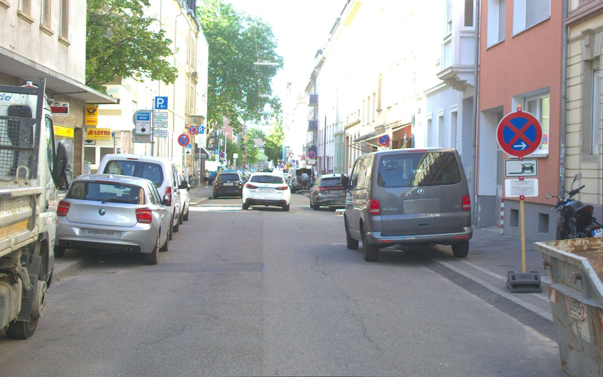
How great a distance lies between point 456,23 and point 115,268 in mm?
16302

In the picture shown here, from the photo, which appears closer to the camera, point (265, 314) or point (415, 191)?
point (265, 314)

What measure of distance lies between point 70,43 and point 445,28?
1275cm

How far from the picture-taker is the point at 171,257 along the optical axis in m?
19.3

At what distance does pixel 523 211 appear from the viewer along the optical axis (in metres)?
24.8

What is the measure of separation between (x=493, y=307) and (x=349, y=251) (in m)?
8.07

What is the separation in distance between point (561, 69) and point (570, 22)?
3.35ft

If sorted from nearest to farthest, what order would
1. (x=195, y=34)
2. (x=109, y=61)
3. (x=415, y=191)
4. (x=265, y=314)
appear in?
(x=265, y=314), (x=415, y=191), (x=109, y=61), (x=195, y=34)

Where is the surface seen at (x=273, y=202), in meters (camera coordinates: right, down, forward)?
(-0.96, 0.66, 40.25)

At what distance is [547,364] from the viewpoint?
9.14 meters

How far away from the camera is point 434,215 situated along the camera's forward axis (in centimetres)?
1837

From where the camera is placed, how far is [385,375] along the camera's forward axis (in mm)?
8359

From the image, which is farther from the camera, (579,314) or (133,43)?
(133,43)

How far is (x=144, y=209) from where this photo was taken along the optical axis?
17185 mm

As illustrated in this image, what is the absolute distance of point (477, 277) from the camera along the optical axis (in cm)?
1588

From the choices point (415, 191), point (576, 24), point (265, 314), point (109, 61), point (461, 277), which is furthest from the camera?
point (109, 61)

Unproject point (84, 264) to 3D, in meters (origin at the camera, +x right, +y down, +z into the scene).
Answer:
(-3.34, 1.24, 16.76)

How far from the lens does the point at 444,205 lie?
1837cm

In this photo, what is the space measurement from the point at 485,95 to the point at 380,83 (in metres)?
30.2

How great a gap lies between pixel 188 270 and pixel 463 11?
590 inches

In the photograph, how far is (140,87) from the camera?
157ft

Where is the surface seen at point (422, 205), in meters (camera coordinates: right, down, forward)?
(2.10, 0.35, 18.36)

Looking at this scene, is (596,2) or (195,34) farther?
(195,34)
